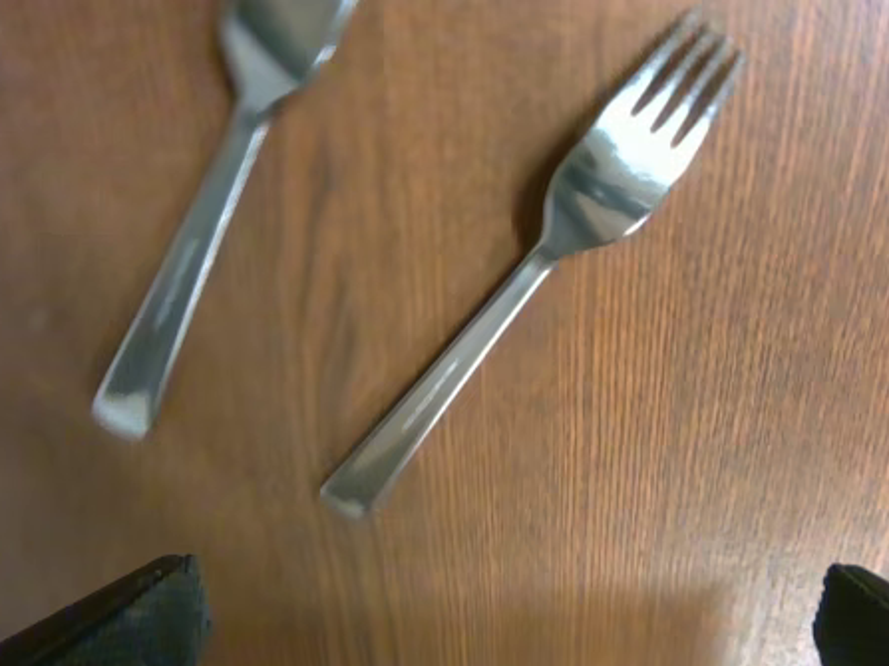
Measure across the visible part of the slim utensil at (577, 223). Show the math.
Real size: about 18.8 cm
Endpoints: (346, 516), (725, 37)
Size in the image = sqrt((725 - 346)^2 + (516 - 37)^2) = 611 px
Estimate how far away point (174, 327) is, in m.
0.199
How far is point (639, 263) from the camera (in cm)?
18.9
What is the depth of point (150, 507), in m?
0.227
